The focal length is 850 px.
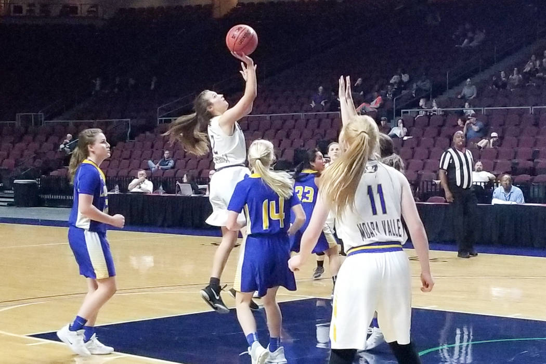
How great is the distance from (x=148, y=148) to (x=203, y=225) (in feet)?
20.4

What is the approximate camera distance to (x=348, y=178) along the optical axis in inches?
144

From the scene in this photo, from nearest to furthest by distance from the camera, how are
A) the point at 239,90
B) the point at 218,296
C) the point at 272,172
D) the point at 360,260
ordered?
the point at 360,260 → the point at 272,172 → the point at 218,296 → the point at 239,90

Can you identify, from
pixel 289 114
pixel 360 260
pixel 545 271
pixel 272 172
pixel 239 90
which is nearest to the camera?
pixel 360 260

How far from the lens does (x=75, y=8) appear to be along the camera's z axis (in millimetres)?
28719

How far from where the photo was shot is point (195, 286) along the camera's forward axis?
8.77 m

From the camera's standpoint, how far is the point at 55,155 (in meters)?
22.1

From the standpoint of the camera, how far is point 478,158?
49.0ft

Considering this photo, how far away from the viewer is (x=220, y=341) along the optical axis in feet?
19.6

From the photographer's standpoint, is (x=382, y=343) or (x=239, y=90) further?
(x=239, y=90)

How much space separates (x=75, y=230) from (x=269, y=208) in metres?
1.31

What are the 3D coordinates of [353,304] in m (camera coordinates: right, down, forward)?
(0.34, 0.52, 3.63)

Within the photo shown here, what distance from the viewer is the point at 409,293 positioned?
12.2 ft

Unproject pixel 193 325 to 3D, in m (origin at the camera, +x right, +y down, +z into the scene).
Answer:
(-0.62, 1.11, 6.59)

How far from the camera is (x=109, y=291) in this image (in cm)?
555

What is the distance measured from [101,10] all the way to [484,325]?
24.8m

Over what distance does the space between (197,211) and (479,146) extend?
5.21 m

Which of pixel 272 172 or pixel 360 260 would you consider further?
pixel 272 172

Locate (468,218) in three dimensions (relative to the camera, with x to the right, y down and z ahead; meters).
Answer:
(2.56, 0.47, 11.20)

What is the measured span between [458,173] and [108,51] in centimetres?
1897

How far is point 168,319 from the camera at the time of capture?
6895 millimetres

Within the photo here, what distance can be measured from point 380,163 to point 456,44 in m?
18.9

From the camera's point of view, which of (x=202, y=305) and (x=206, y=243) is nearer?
(x=202, y=305)
